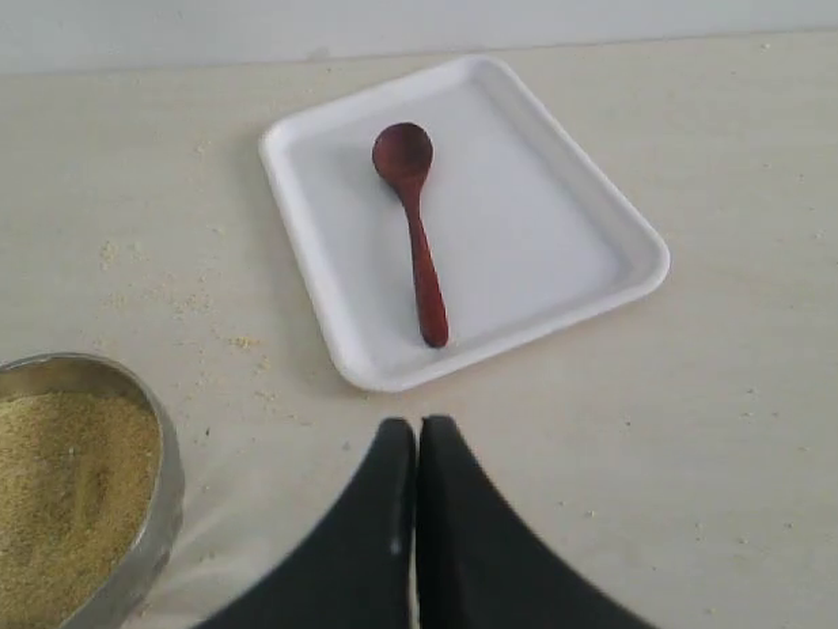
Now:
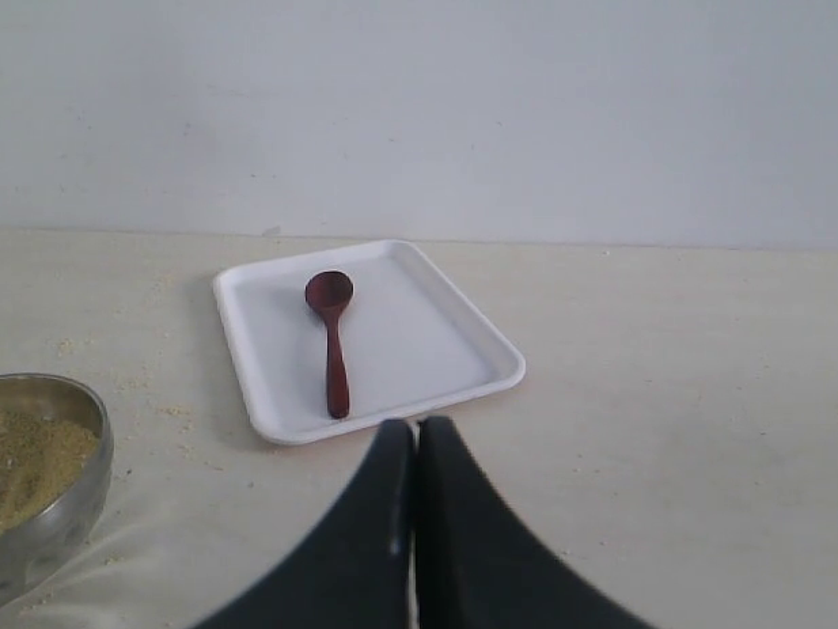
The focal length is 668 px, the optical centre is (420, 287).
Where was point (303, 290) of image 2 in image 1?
[370, 153]
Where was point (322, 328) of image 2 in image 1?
[400, 210]
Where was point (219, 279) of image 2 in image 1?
[266, 141]
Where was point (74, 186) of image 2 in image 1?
[73, 20]
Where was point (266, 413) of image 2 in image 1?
[350, 348]
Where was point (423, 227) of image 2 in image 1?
[510, 33]
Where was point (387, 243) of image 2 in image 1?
[467, 63]
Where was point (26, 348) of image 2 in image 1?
[66, 257]
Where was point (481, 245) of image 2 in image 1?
[589, 50]
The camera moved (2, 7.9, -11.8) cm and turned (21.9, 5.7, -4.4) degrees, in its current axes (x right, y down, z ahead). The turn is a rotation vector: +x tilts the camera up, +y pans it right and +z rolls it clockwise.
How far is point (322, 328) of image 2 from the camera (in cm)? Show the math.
Same point in image 1: (400, 210)
Lens distortion: small
Corrected for the turn = (400, 210) rotated by (-21.9, -5.7, 4.4) degrees = (327, 466)
Parallax in y = 466 - 328 = 138 px
Pixels from centre = 466 - 287 = 179 px
Depth = (focal length * move down - pixels from centre * move ahead) / parallax = (668 * 7.9 - 179 * (-11.8)) / 138 = (5277.2 - (-2112.2)) / 138 = 7389.4 / 138 = 53.5 cm
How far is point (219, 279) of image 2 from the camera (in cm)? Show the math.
Same point in image 1: (266, 141)
Lens distortion: small
Corrected for the turn = (266, 141) rotated by (-21.9, -5.7, 4.4) degrees = (198, 385)
Parallax in y = 385 - 279 = 106 px
Pixels from centre = 385 - 287 = 98 px
Depth = (focal length * move down - pixels from centre * move ahead) / parallax = (668 * 7.9 - 98 * (-11.8)) / 106 = (5277.2 - (-1156.4)) / 106 = 6433.6 / 106 = 60.7 cm
